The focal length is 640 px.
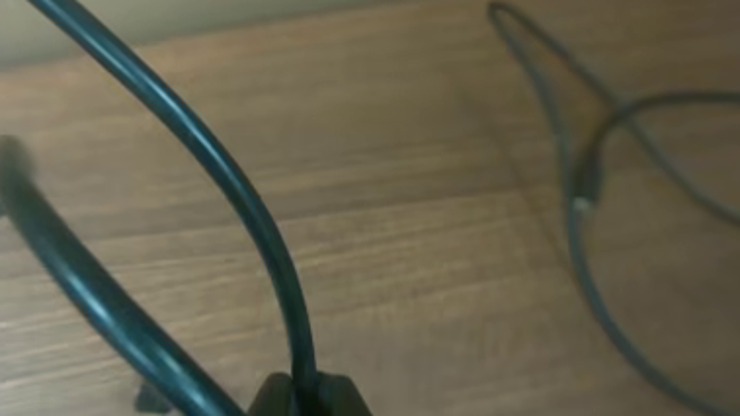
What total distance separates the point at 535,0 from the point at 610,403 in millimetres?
233

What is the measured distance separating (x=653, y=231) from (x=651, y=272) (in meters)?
0.023

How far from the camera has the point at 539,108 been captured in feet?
1.166

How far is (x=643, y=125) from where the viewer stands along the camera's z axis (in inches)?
14.22

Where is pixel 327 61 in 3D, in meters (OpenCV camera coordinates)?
(-0.024, -0.081, 0.347)

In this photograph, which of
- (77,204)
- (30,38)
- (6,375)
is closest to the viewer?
(6,375)

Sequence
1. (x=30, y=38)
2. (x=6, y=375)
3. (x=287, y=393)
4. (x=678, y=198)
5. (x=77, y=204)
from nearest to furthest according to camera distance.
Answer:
(x=287, y=393) < (x=6, y=375) < (x=77, y=204) < (x=30, y=38) < (x=678, y=198)

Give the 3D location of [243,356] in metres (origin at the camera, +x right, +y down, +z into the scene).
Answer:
(-0.055, 0.064, 0.274)

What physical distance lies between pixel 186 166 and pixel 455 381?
0.161 m

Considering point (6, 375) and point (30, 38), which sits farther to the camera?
point (30, 38)

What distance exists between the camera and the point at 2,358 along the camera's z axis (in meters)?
0.257

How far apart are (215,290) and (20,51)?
0.564 feet

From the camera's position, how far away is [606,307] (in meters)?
0.312

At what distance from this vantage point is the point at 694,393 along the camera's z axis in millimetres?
301

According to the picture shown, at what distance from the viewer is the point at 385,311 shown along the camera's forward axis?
29.3cm

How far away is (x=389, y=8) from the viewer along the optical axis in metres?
0.370

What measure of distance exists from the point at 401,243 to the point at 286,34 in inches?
5.39

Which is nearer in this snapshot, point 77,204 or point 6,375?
point 6,375

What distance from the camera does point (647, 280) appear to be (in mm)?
321

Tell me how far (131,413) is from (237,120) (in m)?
0.148

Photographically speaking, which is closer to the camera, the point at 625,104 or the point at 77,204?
the point at 77,204

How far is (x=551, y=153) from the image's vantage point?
34.4cm

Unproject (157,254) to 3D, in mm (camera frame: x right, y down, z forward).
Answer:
(-98, 22, 286)
